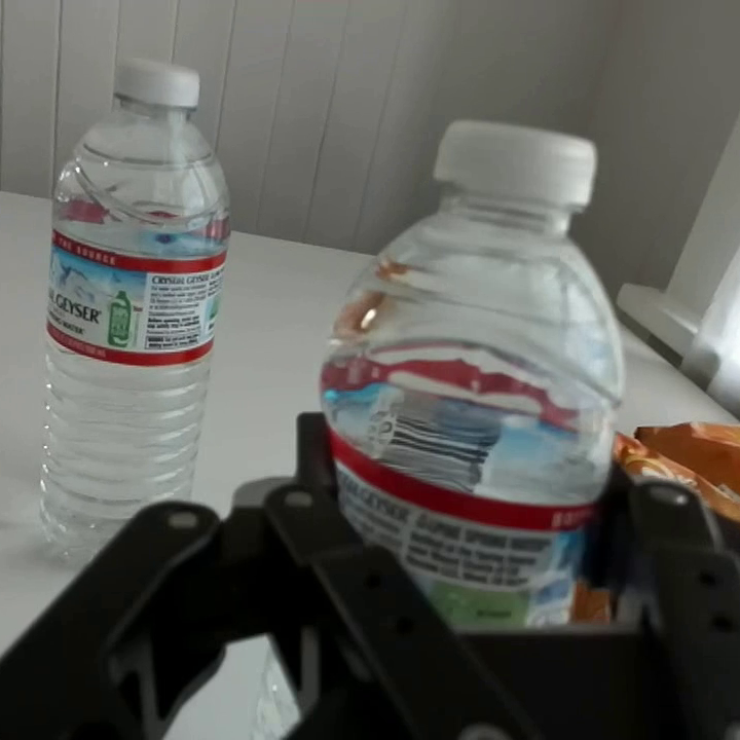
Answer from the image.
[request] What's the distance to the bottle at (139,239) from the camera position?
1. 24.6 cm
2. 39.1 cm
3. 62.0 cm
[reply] 1
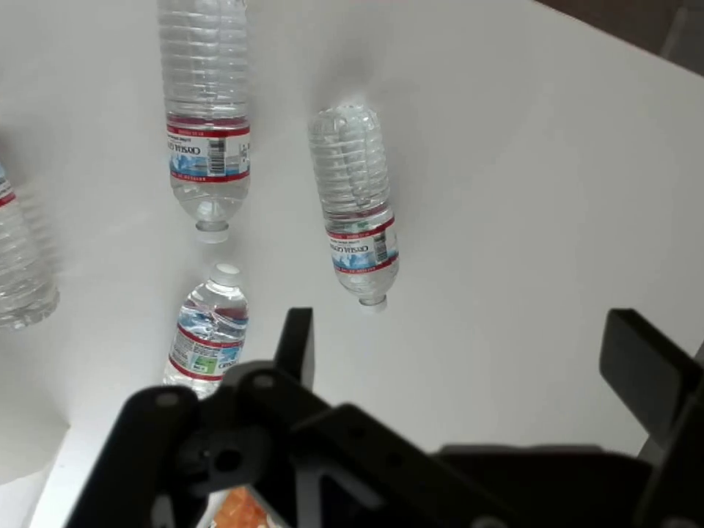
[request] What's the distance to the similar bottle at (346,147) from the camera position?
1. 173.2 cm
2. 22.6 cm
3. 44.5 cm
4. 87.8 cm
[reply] 3
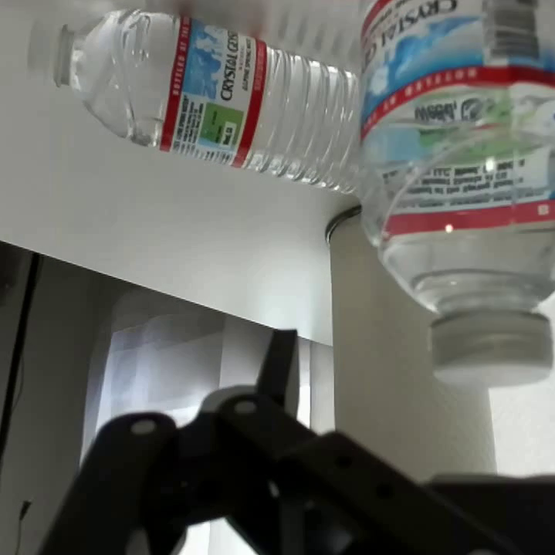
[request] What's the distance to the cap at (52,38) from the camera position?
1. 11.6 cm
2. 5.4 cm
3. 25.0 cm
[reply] 3
